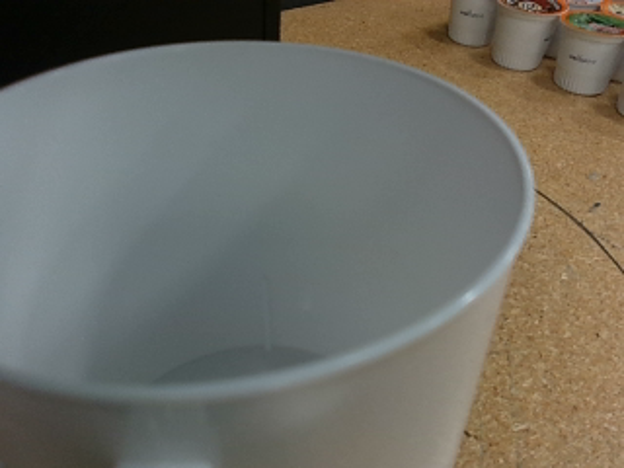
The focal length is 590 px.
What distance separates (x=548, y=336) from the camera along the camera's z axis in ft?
0.740

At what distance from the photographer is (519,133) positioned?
1.170ft

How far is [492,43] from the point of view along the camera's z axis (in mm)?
439

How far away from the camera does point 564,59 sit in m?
0.403

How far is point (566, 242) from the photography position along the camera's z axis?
0.898ft

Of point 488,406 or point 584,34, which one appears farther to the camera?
point 584,34

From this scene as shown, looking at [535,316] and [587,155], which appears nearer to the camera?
[535,316]

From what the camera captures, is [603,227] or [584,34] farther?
[584,34]

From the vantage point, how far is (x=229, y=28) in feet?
0.446

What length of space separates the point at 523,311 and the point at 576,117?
194 millimetres

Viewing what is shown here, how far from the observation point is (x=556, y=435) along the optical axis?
191 millimetres

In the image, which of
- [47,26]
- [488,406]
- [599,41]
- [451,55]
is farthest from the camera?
[451,55]

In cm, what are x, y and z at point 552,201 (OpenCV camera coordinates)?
(11.6, -1.6, 30.1)

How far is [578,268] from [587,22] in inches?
8.78

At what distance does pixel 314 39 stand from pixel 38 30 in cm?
35.6

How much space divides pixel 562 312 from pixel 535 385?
0.138 feet

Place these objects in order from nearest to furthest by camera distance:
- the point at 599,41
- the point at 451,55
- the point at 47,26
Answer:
the point at 47,26 < the point at 599,41 < the point at 451,55

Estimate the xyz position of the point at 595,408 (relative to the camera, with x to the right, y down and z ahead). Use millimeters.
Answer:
(92, 59, 201)

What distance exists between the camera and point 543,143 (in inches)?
13.74

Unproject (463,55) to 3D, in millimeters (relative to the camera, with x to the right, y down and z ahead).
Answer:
(105, -132, 446)

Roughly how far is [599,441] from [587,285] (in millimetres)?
78

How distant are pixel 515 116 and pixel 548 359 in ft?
0.660

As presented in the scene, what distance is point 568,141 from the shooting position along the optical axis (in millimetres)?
354
